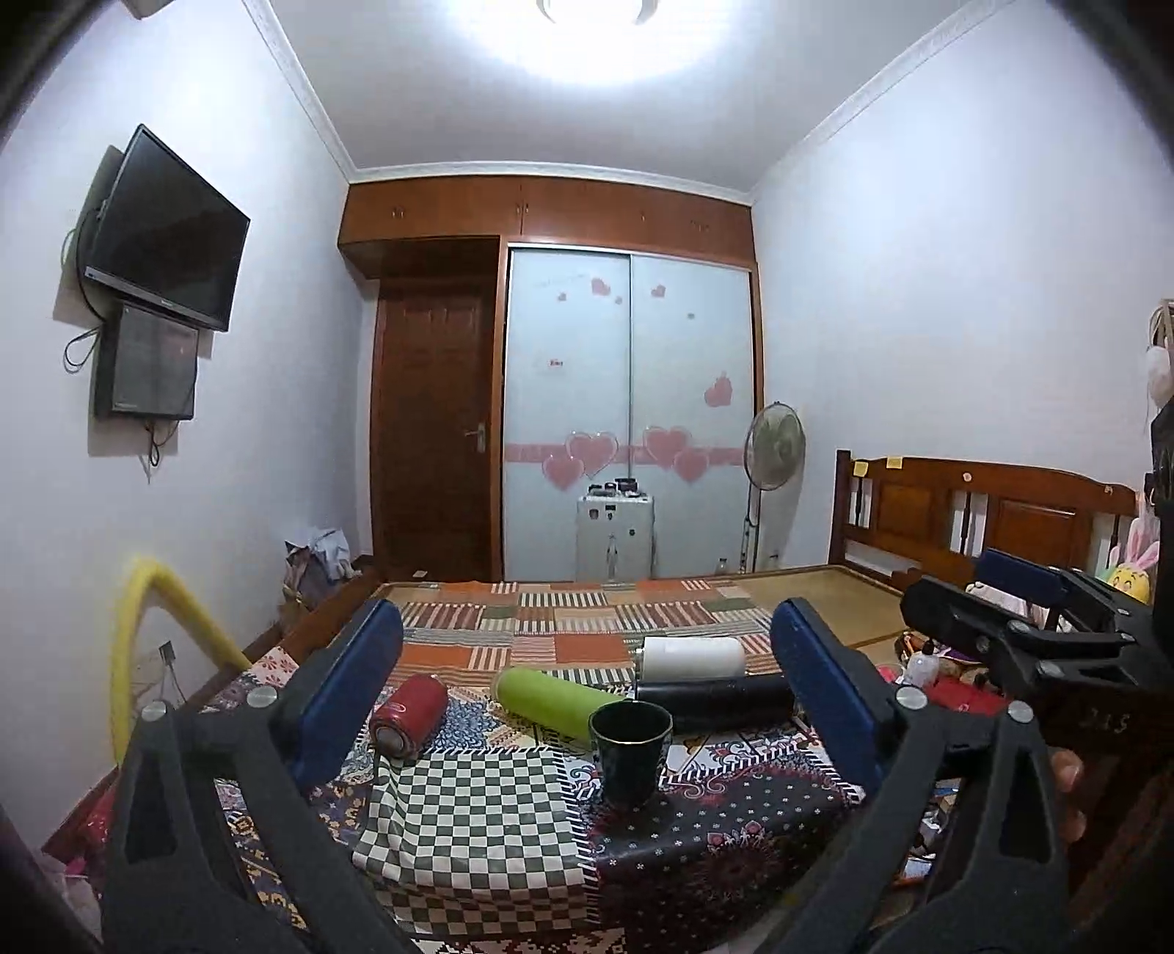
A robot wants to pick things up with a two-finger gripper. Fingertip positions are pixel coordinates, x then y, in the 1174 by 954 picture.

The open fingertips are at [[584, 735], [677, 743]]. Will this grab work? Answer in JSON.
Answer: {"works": true}

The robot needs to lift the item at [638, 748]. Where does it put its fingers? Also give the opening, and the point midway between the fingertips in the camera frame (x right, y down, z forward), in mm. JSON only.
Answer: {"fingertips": [[579, 743], [679, 746]], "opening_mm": 90, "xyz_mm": [37, 244, 350]}

